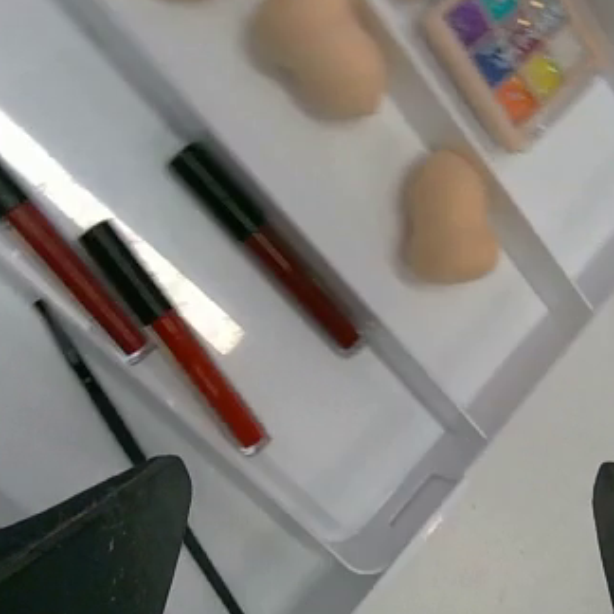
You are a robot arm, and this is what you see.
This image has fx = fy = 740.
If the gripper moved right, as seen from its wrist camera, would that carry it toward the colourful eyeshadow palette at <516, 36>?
yes
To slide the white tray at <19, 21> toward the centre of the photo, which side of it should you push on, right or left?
left
